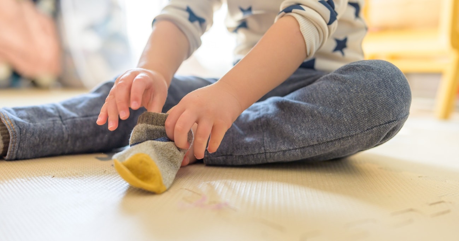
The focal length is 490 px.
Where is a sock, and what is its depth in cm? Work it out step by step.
Location: (150, 155)
Edge pixels: (144, 189), (158, 113)
Size in pixels = √((158 - 144)² + (189 - 113)²) = 77 px
Actual size ≈ 10.0 cm
Distance from the camera = focal length · actual size / size in pixels = 490 · 10.0 / 77 = 63.6 cm
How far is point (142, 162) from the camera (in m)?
0.62
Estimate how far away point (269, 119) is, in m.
0.82
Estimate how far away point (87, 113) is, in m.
0.89
